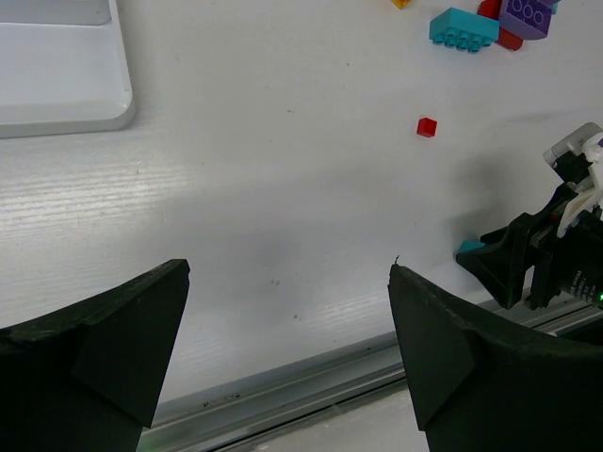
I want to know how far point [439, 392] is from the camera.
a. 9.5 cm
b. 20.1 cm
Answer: a
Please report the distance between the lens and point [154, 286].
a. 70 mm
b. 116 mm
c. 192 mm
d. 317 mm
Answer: b
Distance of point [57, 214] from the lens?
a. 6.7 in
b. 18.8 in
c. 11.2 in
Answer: c
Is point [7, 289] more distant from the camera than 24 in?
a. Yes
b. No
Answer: b
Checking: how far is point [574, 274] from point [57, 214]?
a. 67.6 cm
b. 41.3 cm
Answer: b
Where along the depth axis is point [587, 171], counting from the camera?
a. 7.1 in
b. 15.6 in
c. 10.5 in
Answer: c
